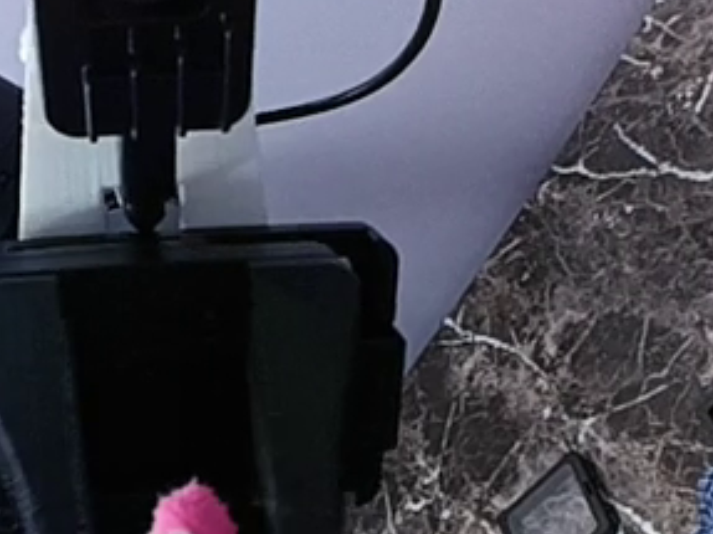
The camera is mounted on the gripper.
Q1. What's the camera depth reading for the surface at [403, 319]? (Unit: cm) A rough figure will do.
A1. Roughly 77 centimeters.

Q2. Depth ordering question: the surface at [458, 304] in front of the surface at [686, 207] relative to the camera?
A2. No.

Q3. How far from the camera would you say the surface at [570, 326] is? (Unit: cm) A rough figure will do.
A3. Roughly 60 centimeters.

